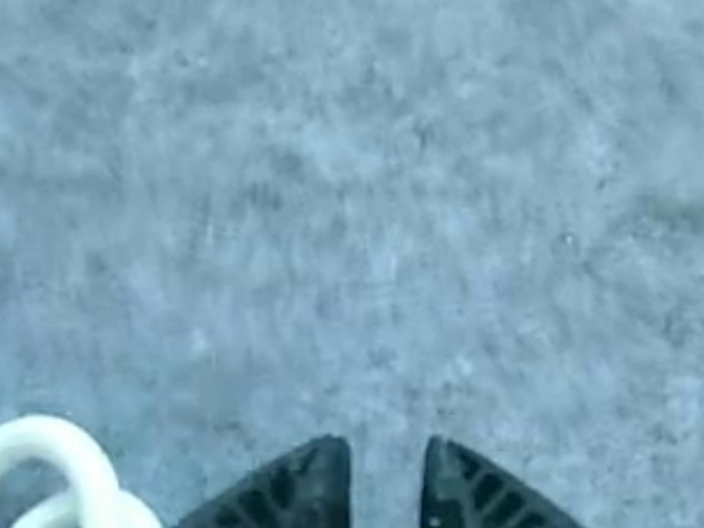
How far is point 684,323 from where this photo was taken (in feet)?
0.529

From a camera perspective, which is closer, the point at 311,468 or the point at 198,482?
the point at 311,468

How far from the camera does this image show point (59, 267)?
0.170 meters

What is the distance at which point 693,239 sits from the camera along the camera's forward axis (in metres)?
0.166

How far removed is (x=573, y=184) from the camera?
0.171 meters

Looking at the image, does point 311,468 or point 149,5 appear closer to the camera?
point 311,468

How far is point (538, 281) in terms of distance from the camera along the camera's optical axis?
0.541 ft

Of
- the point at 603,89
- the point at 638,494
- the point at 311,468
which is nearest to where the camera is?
the point at 311,468

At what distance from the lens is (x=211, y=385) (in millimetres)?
162

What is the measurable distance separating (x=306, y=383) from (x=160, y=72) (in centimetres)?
6.1

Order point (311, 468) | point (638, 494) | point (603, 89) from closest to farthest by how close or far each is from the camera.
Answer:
point (311, 468), point (638, 494), point (603, 89)

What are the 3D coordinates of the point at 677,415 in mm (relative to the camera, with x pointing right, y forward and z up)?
(50, 156, -23)

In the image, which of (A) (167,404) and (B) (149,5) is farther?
(B) (149,5)

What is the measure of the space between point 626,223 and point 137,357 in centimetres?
8.1

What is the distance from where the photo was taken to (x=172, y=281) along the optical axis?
0.551ft

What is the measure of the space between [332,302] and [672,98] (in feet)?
0.223

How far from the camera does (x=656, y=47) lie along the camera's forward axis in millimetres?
179

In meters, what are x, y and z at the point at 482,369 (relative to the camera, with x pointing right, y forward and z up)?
(0.020, 0.160, -0.016)

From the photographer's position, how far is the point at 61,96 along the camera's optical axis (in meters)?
0.181

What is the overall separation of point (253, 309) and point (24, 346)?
0.116ft

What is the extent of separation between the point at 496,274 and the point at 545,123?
2.9 centimetres

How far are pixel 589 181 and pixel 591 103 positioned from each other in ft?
0.049

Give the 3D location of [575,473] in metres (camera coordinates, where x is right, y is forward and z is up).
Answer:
(0.033, 0.154, -0.031)
